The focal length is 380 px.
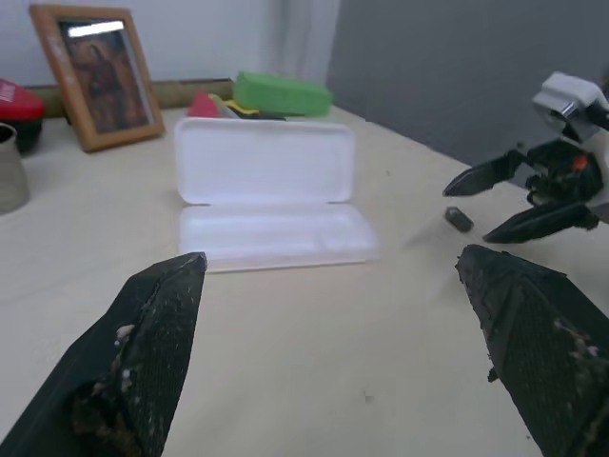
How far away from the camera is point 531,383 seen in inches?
2.81

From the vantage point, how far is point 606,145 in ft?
0.91

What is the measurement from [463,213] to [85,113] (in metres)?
0.49

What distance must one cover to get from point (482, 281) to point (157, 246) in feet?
1.06

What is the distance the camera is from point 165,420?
0.230 ft

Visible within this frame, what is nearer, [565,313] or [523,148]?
[565,313]

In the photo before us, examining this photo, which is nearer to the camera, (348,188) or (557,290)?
(557,290)

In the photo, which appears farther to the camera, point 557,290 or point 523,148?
point 523,148

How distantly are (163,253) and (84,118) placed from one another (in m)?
0.26

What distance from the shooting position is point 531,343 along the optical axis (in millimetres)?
71

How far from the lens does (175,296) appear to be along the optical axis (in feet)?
0.26

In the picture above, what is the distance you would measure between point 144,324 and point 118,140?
1.712 ft

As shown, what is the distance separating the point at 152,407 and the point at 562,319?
73 mm

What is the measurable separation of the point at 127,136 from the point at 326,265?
0.35 m

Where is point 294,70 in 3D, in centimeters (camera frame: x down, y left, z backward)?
(-37.2, 2.2, -86.8)

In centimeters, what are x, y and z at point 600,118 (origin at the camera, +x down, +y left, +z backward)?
(-8.0, -21.1, -26.3)

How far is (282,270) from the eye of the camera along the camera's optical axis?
0.34 metres

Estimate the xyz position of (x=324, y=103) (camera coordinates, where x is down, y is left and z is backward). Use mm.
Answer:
(-263, -43, -771)

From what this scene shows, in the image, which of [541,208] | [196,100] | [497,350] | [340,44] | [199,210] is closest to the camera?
[497,350]

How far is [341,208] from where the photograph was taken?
45.4 cm

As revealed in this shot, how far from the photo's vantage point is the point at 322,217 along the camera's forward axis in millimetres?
432

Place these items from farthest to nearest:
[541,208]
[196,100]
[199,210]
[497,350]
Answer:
[196,100]
[199,210]
[541,208]
[497,350]

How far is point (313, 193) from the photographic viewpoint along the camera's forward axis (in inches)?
17.93
